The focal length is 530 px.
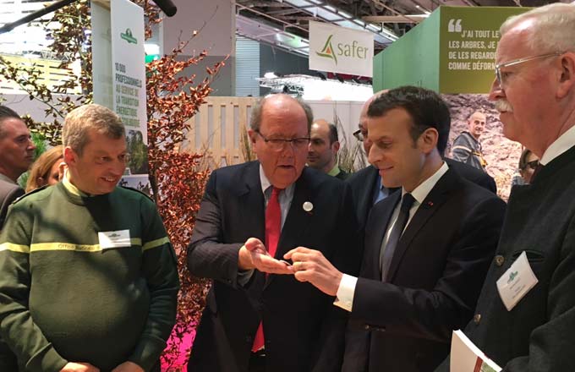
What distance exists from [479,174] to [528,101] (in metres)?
1.47

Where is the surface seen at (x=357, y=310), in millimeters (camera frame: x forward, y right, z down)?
(1587, 208, 372)

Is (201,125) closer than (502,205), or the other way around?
(502,205)

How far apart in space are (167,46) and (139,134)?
547 cm

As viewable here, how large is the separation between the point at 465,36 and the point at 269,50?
1368 centimetres

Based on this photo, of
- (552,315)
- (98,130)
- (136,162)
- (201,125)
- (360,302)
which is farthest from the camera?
(201,125)

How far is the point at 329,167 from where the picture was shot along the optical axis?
416cm

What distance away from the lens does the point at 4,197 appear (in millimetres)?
2309

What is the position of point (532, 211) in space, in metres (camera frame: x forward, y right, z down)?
(1.20, 0.55, 0.06)

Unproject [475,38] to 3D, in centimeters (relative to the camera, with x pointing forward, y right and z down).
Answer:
(412, 146, -114)

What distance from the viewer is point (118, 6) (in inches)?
94.3

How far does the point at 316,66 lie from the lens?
7824 mm

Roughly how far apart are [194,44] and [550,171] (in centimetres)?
718

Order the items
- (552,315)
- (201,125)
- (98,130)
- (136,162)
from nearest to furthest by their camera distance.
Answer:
(552,315) < (98,130) < (136,162) < (201,125)

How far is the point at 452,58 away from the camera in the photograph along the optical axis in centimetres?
416

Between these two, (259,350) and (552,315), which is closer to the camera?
(552,315)

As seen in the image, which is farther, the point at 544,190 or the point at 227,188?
the point at 227,188

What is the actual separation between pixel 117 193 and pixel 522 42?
58.5 inches

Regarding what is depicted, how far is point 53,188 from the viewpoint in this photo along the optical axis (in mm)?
1972

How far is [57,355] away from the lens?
1.77 metres

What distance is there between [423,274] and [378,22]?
10.5 m

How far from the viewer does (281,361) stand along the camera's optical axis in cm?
184

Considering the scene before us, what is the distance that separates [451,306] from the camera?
156 centimetres
